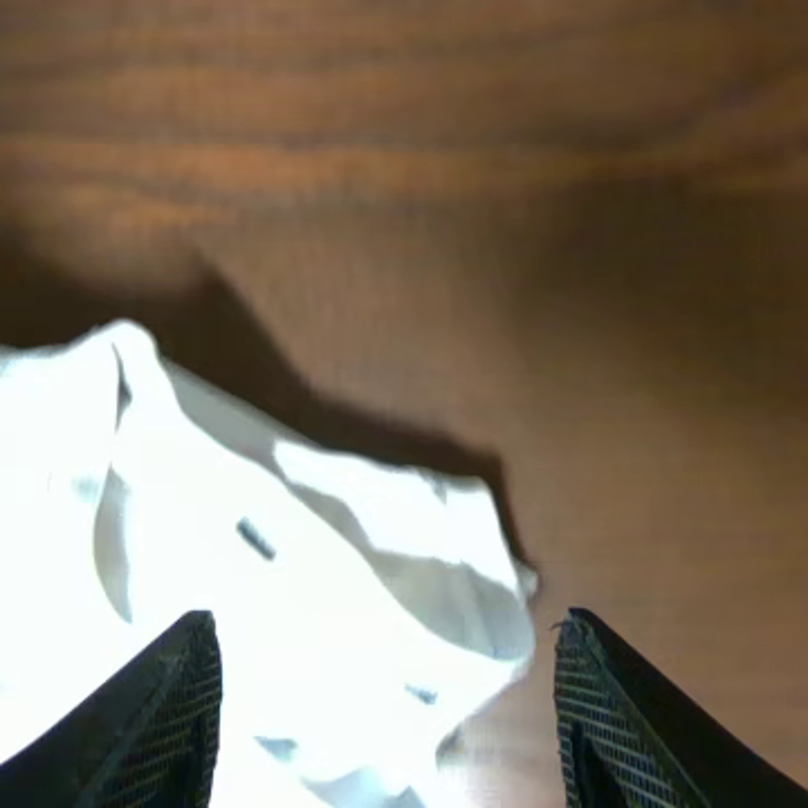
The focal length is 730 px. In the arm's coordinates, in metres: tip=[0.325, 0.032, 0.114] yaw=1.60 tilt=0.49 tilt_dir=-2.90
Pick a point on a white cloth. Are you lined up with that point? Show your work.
White cloth: at (351, 618)
Going straight down, the gripper lands at: (432, 544)
Offset right in the image ≈ -0.020 m
Offset up in the image ≈ -0.016 m
Image right, in the arm's axes = (cos(yaw), sin(yaw)) = (cos(1.60), sin(1.60)) = (-0.029, 1.000)
Image up, in the arm's axes = (-sin(yaw), cos(yaw)) = (-1.000, -0.029)
Move = offset right × image right + offset up × image up = -0.020 × (-0.029, 1.000) + (-0.016) × (-1.000, -0.029) = (0.017, -0.020) m
Goal = tip + move = (0.325, 0.032) + (0.017, -0.020) = (0.342, 0.012) m
Length of the move = √(0.017² + (-0.020)²) = 0.026 m
Lined up (within 0.02 m)? 0.026 ≥ 0.02, so no
